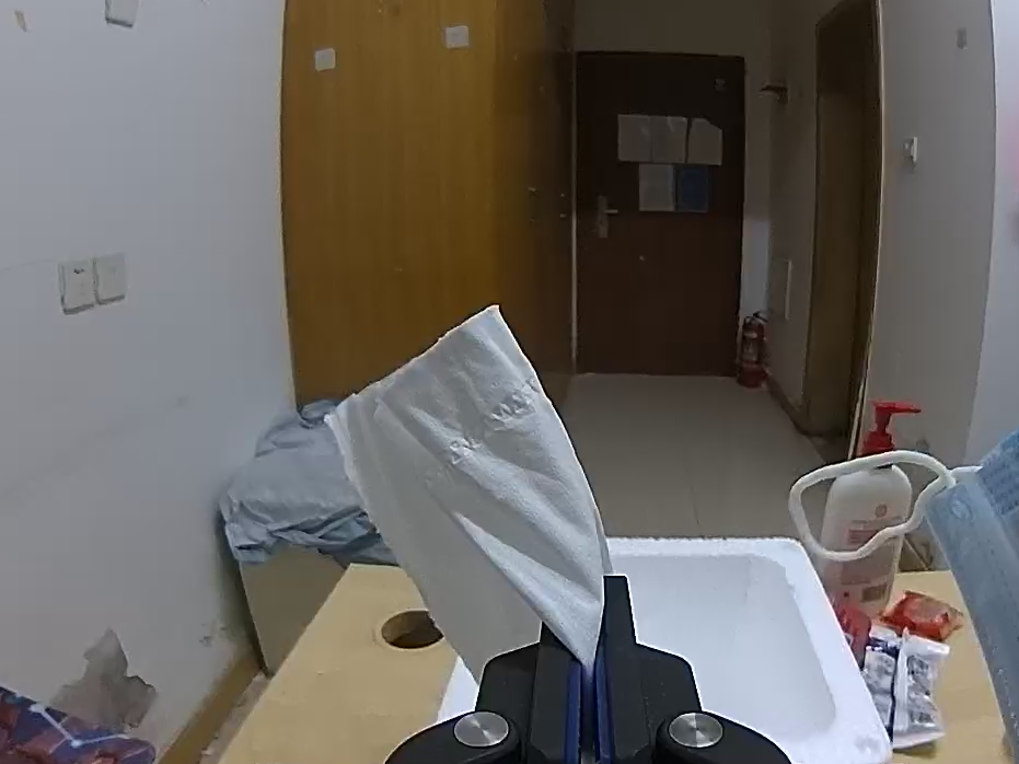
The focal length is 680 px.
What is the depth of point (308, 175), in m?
1.601
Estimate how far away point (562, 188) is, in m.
3.289
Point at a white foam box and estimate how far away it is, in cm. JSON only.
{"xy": [744, 610], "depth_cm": 36.9}
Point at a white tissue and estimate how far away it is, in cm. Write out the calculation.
Pixel: (465, 472)
Edges: (407, 363), (559, 640)
Apparent span = sqrt((559 - 407)^2 + (640 - 363)^2) = 316 px
Actual span: about 5.0 cm
Depth = focal length * actual span / apparent span = 680 * 5.0 / 316 = 10.8 cm
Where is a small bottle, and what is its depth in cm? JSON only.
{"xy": [866, 501], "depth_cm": 51.7}
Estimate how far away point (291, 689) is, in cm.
46.8
